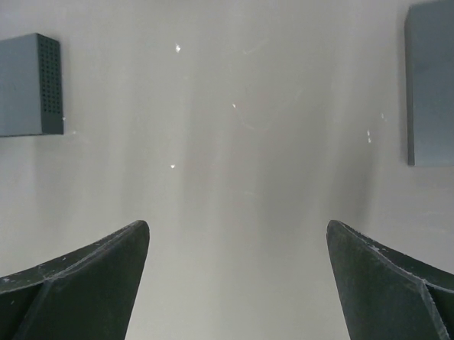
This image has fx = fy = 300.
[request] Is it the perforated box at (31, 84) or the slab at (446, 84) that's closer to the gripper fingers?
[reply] the slab
